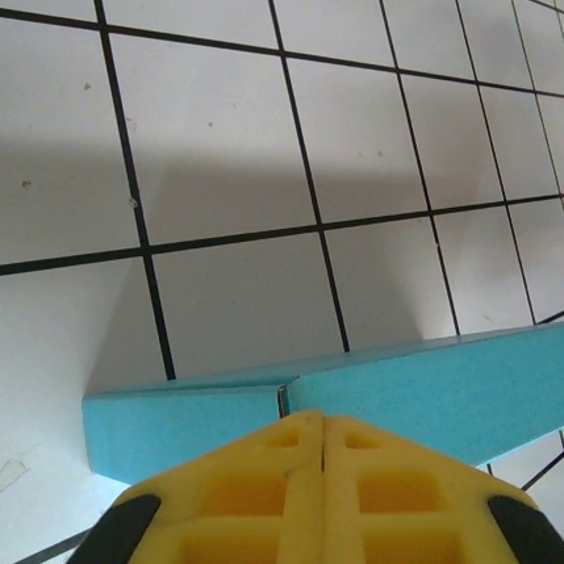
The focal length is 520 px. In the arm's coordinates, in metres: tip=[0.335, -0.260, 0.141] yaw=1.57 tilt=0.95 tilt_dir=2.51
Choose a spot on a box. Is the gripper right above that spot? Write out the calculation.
Box: pixel (456, 387)
Spot straight below the gripper: (178, 423)
Offset right in the picture ~ 0.053 m
Offset up in the picture ~ 0.009 m
Picture right, in the arm's axes = (cos(yaw), sin(yaw)) = (cos(1.57), sin(1.57)) = (0.001, 1.000)
Picture up, in the arm's axes = (-sin(yaw), cos(yaw)) = (-1.000, 0.001)
Move = offset right * picture right + offset up * picture up = 0.053 * (0.001, 1.000) + 0.009 * (-1.000, 0.001) = (-0.009, 0.053) m
Goal = tip + move = (0.335, -0.260) + (-0.009, 0.053) = (0.326, -0.207) m
Length of the move = sqrt((-0.009)**2 + 0.053**2) = 0.054 m
Lined up (within 0.02 m)? 0.054 >= 0.02, so no
